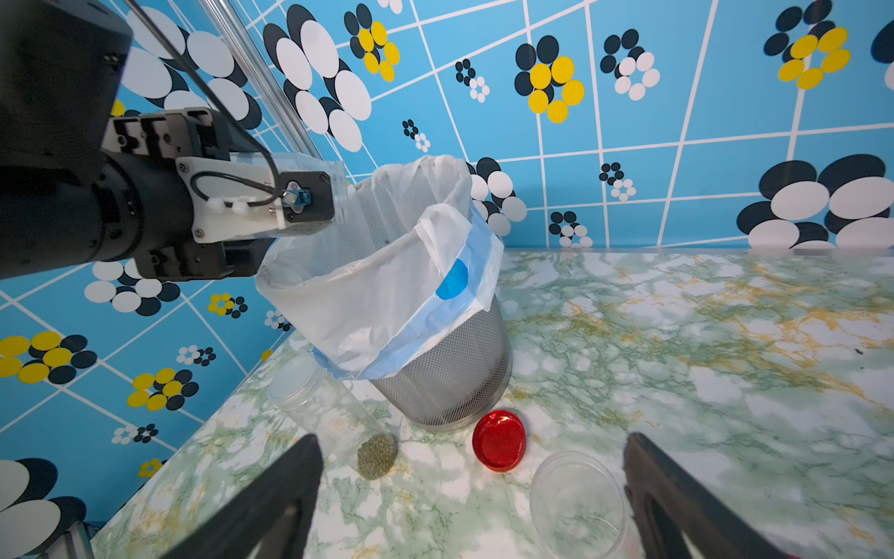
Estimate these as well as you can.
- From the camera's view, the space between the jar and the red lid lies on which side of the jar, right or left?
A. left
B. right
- B. right
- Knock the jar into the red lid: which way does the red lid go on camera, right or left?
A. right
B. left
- A. right
